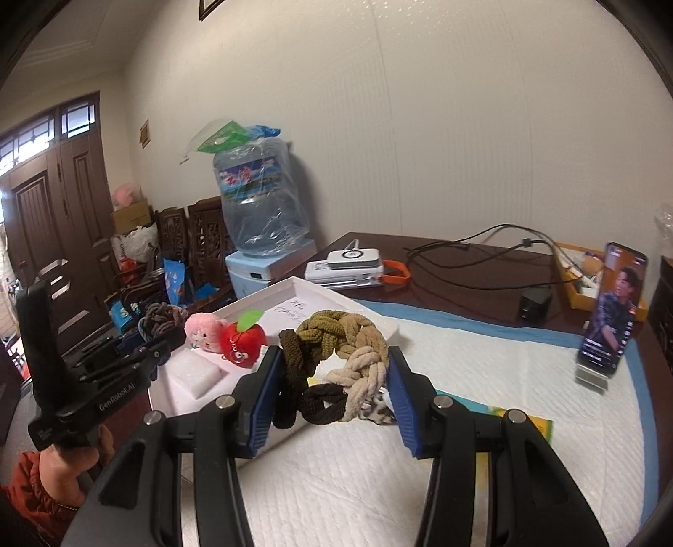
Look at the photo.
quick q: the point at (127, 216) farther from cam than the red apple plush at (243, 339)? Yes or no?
yes
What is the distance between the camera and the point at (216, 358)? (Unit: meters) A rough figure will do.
0.35
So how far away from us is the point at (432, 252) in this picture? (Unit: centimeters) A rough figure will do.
61
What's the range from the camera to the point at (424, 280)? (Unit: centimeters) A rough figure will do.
49
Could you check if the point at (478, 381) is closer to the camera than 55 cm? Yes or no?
yes
